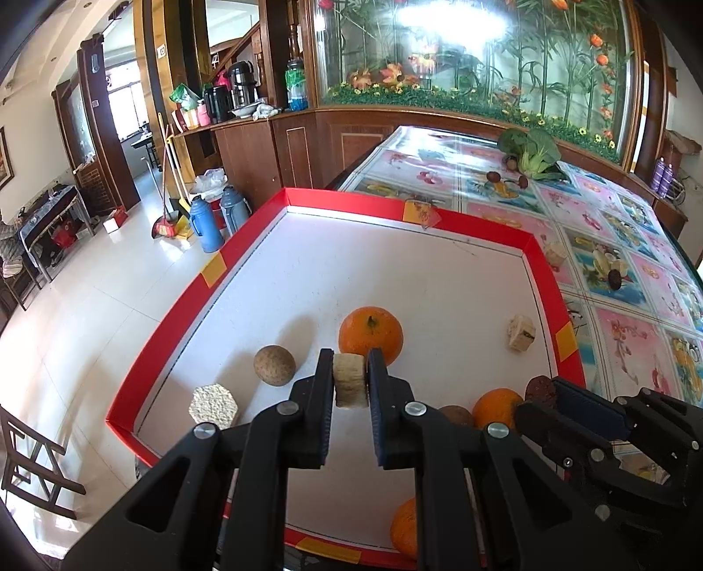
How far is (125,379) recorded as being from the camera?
10.7 centimetres

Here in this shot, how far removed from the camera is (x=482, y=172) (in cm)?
39.4

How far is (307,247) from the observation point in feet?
0.750

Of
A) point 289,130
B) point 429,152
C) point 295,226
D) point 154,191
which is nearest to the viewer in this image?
point 295,226

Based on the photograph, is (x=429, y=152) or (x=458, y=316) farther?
(x=429, y=152)

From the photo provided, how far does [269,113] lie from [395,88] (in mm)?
638

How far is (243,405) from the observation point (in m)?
0.131

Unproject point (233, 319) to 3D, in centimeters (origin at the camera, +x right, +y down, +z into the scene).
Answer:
(-7.9, 2.1, 17.3)

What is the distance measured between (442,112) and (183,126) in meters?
1.554

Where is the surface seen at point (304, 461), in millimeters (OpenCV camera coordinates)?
(-13, 49, 65)

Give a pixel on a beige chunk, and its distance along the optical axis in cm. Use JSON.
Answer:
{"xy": [520, 332], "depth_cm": 14.5}

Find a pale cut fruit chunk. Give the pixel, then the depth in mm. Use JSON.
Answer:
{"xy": [349, 379], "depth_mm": 105}

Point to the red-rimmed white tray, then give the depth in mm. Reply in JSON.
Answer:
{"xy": [247, 253], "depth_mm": 217}

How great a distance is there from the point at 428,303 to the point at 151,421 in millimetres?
201

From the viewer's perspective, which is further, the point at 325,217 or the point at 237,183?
the point at 237,183

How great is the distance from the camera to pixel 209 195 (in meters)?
1.424

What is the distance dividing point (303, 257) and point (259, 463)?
179 mm

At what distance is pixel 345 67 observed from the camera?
103.8cm

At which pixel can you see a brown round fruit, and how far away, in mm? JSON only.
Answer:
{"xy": [273, 366], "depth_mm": 131}

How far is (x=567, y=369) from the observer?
4.99 inches

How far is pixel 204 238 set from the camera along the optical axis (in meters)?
1.444
